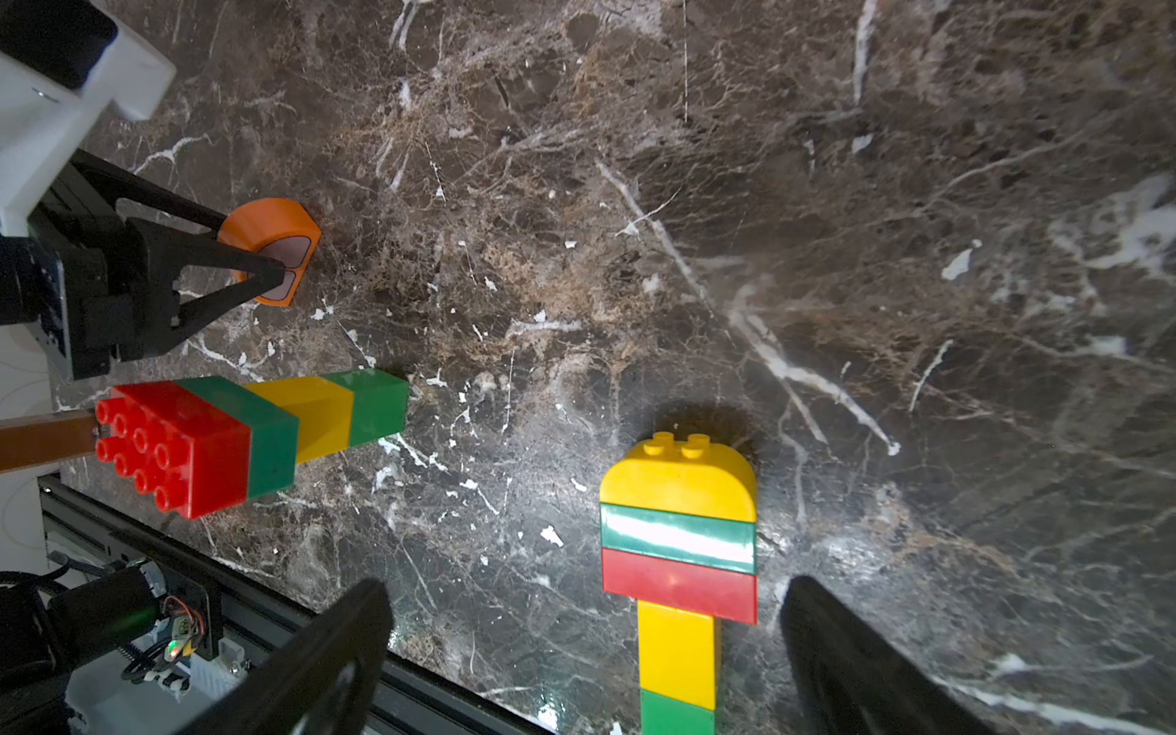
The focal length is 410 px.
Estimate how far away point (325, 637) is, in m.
0.075
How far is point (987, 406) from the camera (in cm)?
14.9
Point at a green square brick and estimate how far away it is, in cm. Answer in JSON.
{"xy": [271, 424], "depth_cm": 17.7}
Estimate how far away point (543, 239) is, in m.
0.215
